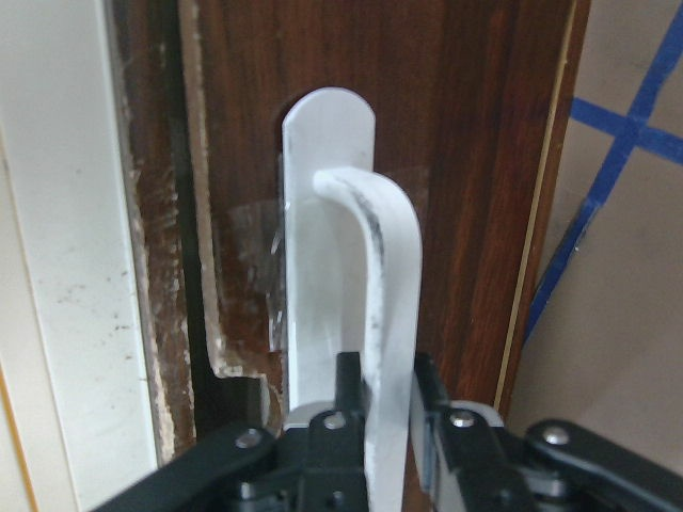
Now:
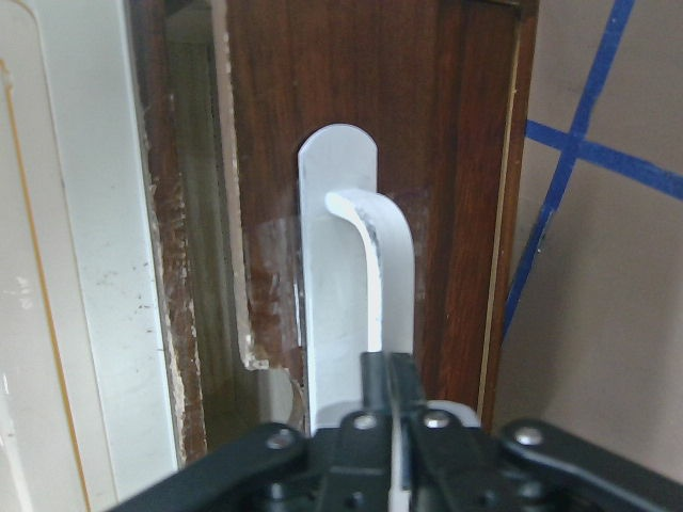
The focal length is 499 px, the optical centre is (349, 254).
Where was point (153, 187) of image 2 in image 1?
[135, 172]
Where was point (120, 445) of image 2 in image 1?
[90, 497]
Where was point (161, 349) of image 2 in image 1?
[144, 378]
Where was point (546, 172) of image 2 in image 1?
[594, 159]
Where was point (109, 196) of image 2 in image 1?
[74, 185]
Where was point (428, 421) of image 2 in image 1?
on the gripper
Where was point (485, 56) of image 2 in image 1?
[538, 17]
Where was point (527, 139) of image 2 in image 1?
[572, 120]
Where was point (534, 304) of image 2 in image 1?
[565, 307]
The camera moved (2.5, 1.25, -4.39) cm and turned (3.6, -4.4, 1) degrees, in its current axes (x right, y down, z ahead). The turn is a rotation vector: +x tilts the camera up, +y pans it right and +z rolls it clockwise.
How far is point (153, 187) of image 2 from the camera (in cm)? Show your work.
Same point in image 1: (135, 172)
Lens distortion: small
Corrected for the turn = (135, 172) rotated by (-3.6, 4.4, -1) degrees = (179, 209)
Parallax in x = 179 − 153 = 26 px
Pixels from centre = 179 − 349 = -170 px
Depth = (focal length × move right − pixels from centre × move ahead) ÷ parallax = (499 × 2.5 − (-170) × (-4.39)) ÷ 26 = (1247.5 − 746.3) ÷ 26 = 501.2 ÷ 26 = 19.3 cm
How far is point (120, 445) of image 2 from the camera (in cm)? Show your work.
Same point in image 1: (90, 497)
Lens distortion: small
Corrected for the turn = (90, 497) rotated by (-3.6, 4.4, -1) degrees = (134, 532)
Parallax in y = 532 − 445 = 87 px
Pixels from centre = 532 − 254 = 278 px
Depth = (focal length × move down − pixels from centre × move ahead) ÷ parallax = (499 × 1.25 − 278 × (-4.39)) ÷ 87 = (623.75 − (-1220.42)) ÷ 87 = 1844.17 ÷ 87 = 21.2 cm
